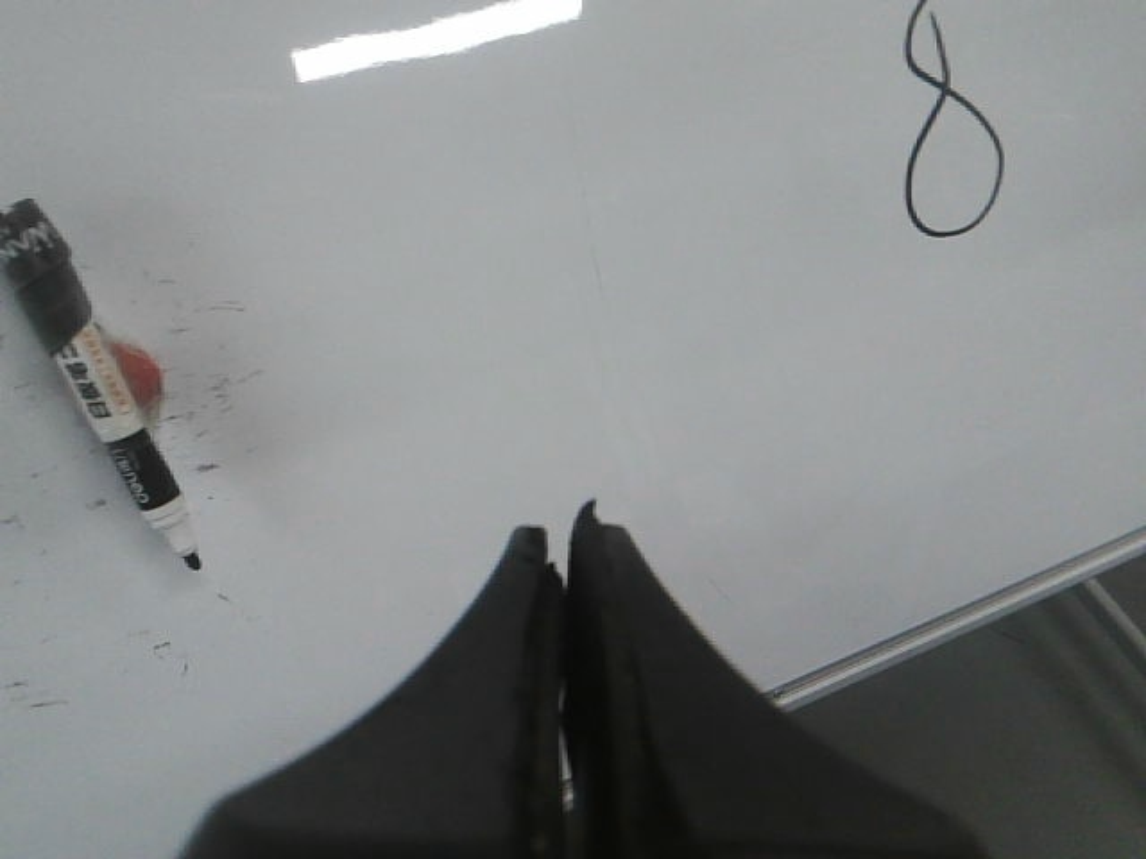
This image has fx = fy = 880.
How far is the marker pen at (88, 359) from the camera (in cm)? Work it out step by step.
True size ≈ 13.8 cm
Endpoints: (10, 210), (198, 568)
Size in pixels = √((198 - 10)² + (568 - 210)²) = 404 px
Distance from the camera = focal length × true size / size in pixels = 880 × 13.8 / 404 = 30.1 cm
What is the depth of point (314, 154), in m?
0.320
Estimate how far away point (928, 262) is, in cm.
42.2
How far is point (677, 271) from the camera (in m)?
0.383
